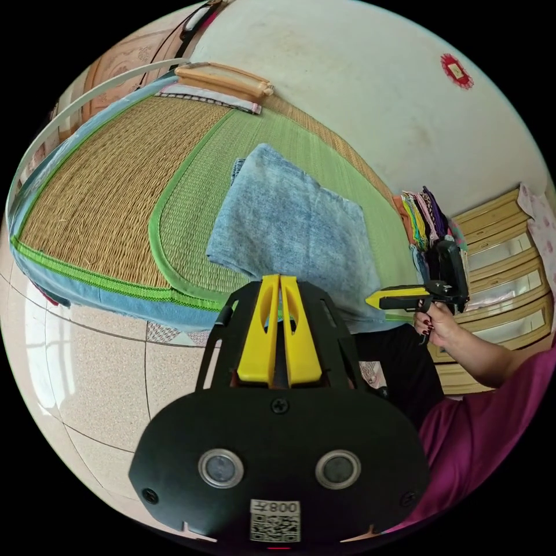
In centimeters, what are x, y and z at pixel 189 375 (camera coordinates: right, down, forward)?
(-72.5, 72.6, 107.0)

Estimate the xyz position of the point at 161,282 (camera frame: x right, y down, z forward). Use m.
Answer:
(-0.246, -0.003, 0.288)

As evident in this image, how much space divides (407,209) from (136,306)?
2.395m

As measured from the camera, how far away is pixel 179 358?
3.483 feet

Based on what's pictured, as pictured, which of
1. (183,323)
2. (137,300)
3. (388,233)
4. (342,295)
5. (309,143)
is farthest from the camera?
(388,233)

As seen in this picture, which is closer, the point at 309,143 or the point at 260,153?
the point at 260,153

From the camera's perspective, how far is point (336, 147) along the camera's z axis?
1.074 m

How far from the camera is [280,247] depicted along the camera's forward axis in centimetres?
36.8

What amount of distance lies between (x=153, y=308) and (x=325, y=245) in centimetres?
46.9

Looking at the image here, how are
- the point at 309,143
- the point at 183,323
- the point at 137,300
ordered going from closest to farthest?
the point at 137,300
the point at 183,323
the point at 309,143

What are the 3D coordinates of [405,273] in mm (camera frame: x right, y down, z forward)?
(1036, -88, 1111)

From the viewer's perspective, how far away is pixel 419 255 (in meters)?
1.332

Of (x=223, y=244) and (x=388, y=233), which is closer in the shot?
(x=223, y=244)

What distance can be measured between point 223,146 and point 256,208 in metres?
0.403

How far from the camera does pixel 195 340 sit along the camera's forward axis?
1175 millimetres

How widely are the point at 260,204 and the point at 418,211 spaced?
6.692ft

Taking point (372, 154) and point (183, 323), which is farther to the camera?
point (372, 154)

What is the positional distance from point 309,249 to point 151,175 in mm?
499

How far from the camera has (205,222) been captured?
37.5cm

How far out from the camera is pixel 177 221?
33.0 cm

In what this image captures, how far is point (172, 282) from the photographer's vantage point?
0.971 feet

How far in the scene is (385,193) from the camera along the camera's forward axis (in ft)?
4.684

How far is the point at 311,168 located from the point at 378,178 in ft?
4.521
